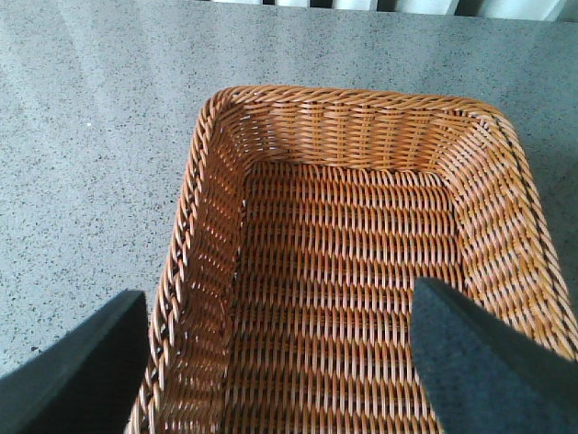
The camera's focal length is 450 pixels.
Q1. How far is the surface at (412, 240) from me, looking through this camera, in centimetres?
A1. approximately 35.1 cm

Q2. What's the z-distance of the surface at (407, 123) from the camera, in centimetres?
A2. approximately 36.4 cm

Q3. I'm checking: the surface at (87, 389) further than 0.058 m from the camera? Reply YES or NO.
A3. YES

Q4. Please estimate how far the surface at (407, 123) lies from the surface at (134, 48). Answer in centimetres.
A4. approximately 30.5 cm

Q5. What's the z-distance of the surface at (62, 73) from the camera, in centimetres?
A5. approximately 45.5 cm

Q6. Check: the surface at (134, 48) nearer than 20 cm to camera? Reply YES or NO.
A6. NO

